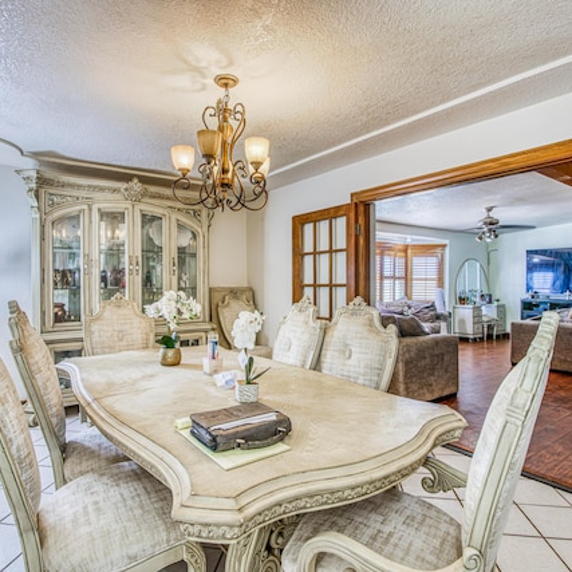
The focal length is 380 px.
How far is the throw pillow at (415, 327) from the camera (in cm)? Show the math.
Edges: (399, 333), (430, 333)
Actual size: about 32.0 cm
Size in the image = 430 - 399 = 31 px
Distance = focal length * actual size / size in the image = 380 * 32.0 / 31 = 392.3 cm
